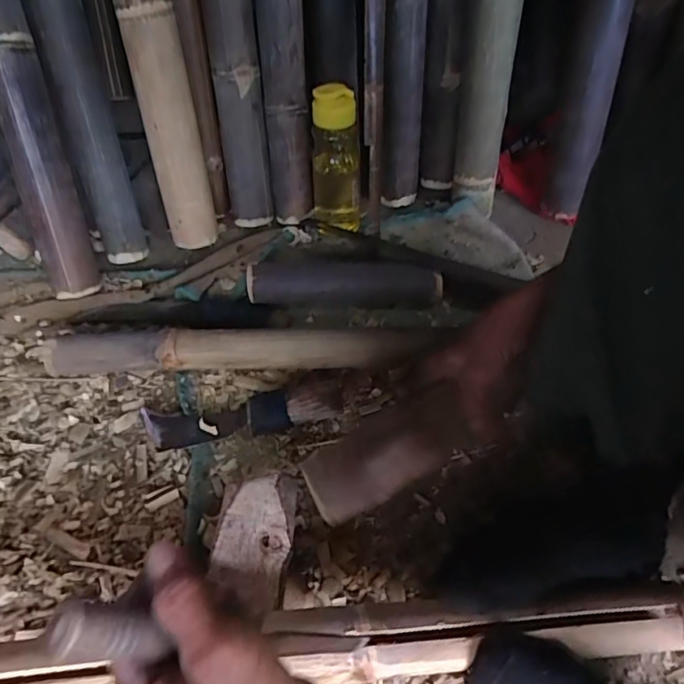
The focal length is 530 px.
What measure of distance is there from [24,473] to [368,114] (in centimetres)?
60.8

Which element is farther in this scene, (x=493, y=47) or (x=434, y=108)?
(x=434, y=108)

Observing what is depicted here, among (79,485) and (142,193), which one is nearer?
(79,485)

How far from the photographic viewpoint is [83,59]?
669 millimetres

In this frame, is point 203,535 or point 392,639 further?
point 203,535

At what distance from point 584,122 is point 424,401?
50.0 cm

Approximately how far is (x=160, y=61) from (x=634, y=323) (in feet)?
2.04

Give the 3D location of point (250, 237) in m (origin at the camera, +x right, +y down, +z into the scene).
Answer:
(-0.139, -0.159, 0.798)

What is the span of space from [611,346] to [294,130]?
53.4cm

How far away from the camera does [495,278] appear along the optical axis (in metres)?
0.75

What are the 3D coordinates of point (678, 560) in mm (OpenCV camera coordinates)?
(350, 227, 548)

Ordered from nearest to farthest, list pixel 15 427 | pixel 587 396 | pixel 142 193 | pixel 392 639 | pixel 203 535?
pixel 587 396
pixel 392 639
pixel 203 535
pixel 15 427
pixel 142 193

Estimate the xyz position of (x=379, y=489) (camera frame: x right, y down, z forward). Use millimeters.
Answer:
(35, 137, 491)

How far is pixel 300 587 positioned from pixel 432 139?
66.5 centimetres

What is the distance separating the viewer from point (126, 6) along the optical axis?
0.63 metres

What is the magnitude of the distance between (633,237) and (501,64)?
1.700ft

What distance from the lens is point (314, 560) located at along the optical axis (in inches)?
21.24

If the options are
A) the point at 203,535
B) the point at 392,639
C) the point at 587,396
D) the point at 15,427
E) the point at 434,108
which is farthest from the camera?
the point at 434,108

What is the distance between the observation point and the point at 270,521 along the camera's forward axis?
0.51 meters

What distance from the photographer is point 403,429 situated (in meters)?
0.50

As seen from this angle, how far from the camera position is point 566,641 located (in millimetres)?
445

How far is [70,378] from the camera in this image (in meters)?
0.67

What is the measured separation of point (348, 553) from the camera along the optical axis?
0.55 meters
